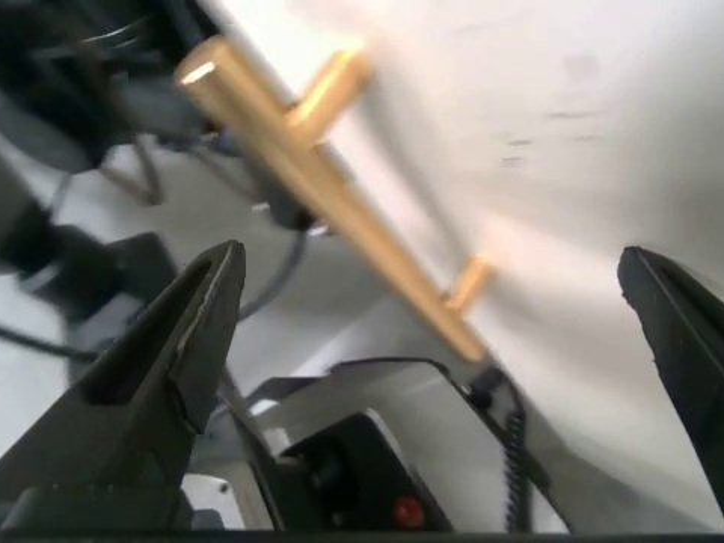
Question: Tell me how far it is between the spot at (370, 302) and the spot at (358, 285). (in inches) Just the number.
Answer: 2.2

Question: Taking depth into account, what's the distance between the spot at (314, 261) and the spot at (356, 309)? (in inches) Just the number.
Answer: 6.2

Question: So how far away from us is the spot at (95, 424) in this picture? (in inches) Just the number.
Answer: 3.1

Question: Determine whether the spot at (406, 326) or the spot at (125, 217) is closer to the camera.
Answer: spot at (125, 217)

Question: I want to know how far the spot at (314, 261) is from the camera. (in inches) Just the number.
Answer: 33.6

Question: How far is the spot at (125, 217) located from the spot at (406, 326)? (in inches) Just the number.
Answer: 19.2

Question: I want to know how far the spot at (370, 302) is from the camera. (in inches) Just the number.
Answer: 37.9

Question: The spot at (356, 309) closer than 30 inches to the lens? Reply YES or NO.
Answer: NO.

